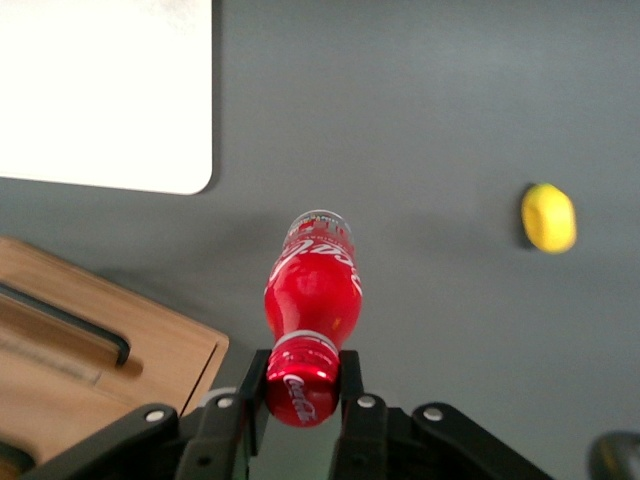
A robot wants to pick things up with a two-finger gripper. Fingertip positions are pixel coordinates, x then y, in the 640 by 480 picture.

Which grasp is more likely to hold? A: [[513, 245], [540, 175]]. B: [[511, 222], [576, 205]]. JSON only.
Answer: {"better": "B", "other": "slips"}

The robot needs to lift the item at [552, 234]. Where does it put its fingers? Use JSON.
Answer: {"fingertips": [[529, 250], [563, 182]]}

